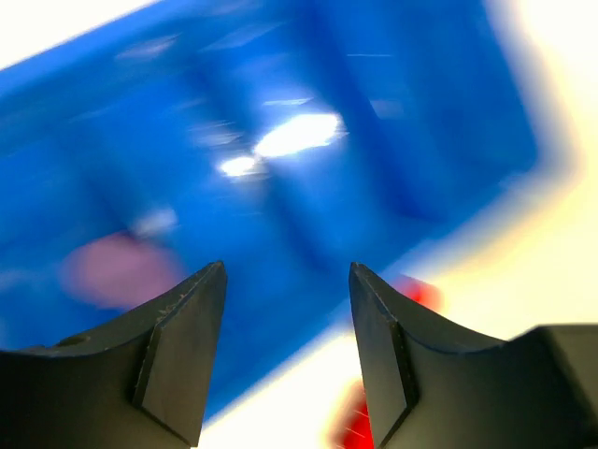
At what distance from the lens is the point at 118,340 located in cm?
7.2

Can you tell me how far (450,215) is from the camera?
23.7 centimetres

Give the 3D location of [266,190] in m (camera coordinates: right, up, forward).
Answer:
(-0.027, 0.026, 0.278)

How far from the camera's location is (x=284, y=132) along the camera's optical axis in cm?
27.9

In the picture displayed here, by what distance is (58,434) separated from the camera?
0.174ft

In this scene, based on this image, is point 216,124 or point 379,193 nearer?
point 216,124

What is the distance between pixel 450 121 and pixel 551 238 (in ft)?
0.64

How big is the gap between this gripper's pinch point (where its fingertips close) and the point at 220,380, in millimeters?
98

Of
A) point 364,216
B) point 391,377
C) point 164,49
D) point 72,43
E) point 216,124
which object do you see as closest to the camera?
point 391,377

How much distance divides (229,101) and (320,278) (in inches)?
5.61

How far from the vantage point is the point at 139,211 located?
0.825 ft

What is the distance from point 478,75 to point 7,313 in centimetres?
33.3

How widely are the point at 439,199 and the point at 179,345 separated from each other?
217 mm

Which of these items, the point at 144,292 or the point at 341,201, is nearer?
the point at 144,292

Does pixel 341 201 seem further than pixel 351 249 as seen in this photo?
Yes

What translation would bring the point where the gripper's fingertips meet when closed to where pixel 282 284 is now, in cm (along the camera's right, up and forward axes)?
(-0.9, -2.8, 13.6)

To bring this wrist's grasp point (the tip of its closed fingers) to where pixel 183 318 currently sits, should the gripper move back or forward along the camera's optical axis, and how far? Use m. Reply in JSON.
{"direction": "back", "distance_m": 0.052}

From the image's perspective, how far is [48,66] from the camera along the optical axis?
164 mm

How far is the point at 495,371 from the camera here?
1.76 inches

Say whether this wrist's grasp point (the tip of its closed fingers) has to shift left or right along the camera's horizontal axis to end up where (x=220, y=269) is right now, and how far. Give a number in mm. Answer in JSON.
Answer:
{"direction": "left", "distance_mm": 25}

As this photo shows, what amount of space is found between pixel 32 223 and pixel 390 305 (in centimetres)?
23.9

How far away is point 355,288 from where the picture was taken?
0.436ft

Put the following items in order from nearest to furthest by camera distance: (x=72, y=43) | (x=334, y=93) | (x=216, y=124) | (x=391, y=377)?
(x=391, y=377), (x=72, y=43), (x=216, y=124), (x=334, y=93)

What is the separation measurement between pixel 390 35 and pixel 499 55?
0.305ft

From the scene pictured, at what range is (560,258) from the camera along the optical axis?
392 millimetres

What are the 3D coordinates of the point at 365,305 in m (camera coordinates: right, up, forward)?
(0.019, -0.025, 0.112)

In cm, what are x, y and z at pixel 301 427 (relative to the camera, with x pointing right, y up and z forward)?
(-0.1, -17.5, 31.4)
